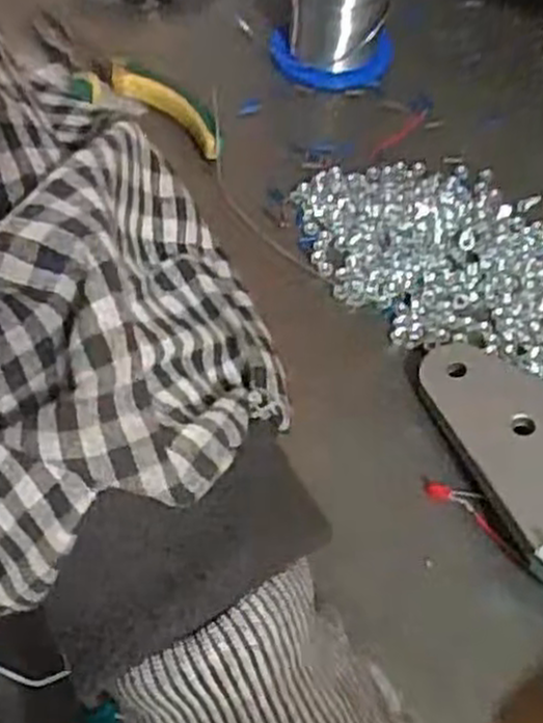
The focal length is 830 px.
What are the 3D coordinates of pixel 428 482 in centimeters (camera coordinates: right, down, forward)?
(6.1, 4.8, 32.8)

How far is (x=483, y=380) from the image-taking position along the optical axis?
34.8 cm

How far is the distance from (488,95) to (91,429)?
1.280ft

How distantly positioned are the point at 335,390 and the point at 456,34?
0.832ft

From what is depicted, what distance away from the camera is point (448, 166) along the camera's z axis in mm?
437

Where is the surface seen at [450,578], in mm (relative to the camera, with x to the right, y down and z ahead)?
(66, 80, 306)

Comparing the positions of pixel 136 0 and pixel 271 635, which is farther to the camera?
pixel 136 0

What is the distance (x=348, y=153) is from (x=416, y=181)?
4.1cm

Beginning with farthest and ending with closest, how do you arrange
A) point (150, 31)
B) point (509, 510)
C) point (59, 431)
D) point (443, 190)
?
point (150, 31), point (443, 190), point (509, 510), point (59, 431)

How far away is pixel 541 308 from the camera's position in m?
0.39

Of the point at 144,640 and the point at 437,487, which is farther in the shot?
the point at 437,487

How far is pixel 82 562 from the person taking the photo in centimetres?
15.9

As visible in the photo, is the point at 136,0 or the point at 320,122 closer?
the point at 320,122

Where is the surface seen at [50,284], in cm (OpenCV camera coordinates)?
(-4.2, -1.4, 16.0)

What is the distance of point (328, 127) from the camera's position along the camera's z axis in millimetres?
453

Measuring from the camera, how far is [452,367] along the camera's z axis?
1.154 feet

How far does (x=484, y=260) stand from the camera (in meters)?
0.40

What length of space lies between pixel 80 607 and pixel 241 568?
3.3 cm

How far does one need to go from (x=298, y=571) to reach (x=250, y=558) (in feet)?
0.04

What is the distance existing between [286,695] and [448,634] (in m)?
0.15

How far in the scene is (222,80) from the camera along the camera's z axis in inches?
18.72

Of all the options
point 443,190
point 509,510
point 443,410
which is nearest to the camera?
point 509,510

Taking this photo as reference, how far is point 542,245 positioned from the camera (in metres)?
0.41
